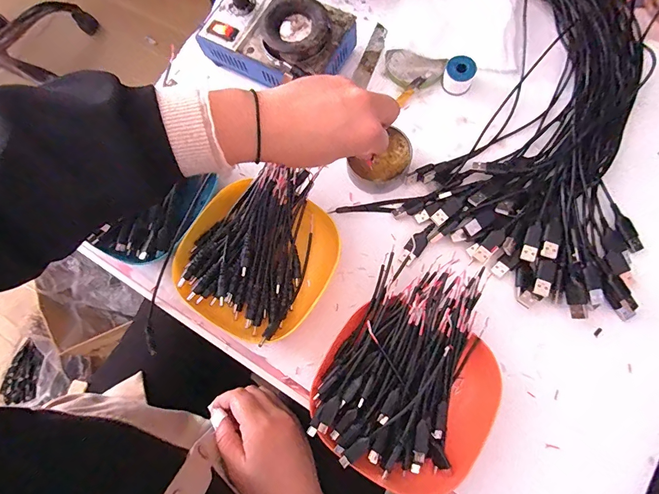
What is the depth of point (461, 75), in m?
0.385
